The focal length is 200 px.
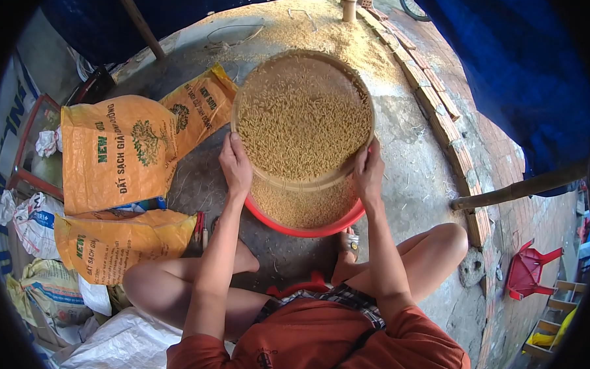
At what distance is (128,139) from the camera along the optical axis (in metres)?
0.439

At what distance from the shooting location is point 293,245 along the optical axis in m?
0.681

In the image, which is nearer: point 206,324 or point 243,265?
point 206,324

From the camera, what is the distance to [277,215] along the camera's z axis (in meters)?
0.637

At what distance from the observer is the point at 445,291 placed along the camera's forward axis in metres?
0.612

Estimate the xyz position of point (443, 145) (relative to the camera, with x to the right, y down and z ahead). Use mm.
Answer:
(719, -184, 768)

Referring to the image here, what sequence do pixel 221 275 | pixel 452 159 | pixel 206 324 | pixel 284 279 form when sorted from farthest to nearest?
pixel 452 159
pixel 284 279
pixel 221 275
pixel 206 324

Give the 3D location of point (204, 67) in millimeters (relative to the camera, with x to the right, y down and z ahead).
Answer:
(-493, -633, 886)

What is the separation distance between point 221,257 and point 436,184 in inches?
34.80

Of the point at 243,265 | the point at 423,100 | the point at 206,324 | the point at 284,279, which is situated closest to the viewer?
the point at 206,324

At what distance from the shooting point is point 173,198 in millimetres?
705

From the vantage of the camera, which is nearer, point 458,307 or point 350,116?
point 350,116

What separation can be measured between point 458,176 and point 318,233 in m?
0.750

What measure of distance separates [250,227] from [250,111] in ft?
1.506

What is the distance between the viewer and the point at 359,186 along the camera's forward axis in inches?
14.50

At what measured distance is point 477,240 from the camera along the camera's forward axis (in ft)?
1.983

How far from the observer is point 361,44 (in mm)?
916

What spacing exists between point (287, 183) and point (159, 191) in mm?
467

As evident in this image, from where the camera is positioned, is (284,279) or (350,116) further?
(284,279)

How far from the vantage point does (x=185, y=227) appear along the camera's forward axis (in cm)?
62.3

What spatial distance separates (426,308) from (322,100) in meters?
0.891

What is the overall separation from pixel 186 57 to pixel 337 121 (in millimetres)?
1148

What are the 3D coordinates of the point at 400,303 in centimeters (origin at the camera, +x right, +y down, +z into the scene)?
(18.8, 21.4, 28.0)
